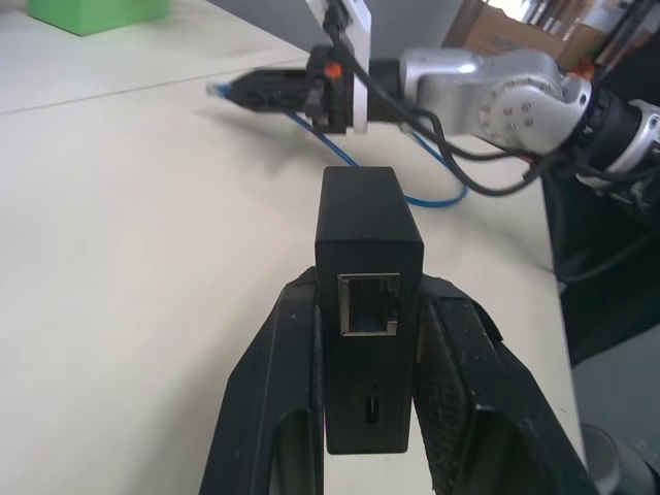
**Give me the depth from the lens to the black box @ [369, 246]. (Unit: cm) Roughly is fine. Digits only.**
7

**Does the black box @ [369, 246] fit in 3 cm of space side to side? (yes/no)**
yes

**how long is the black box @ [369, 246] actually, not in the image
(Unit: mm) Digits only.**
71

